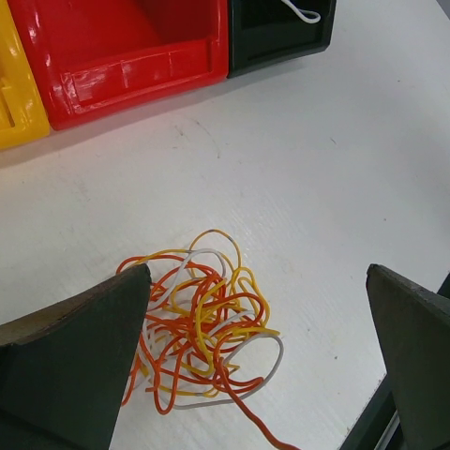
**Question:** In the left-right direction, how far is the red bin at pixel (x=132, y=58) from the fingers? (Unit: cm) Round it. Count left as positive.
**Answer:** +7

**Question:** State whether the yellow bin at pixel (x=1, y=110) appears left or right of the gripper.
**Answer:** left

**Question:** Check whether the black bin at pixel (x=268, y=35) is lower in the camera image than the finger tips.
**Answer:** No

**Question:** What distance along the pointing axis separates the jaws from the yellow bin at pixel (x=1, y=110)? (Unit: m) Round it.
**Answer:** 0.06

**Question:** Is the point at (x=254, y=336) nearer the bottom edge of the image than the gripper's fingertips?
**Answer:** Yes

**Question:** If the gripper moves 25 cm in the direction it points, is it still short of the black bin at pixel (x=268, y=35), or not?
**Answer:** No

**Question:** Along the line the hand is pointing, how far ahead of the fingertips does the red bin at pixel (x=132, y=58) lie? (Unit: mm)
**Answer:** 118

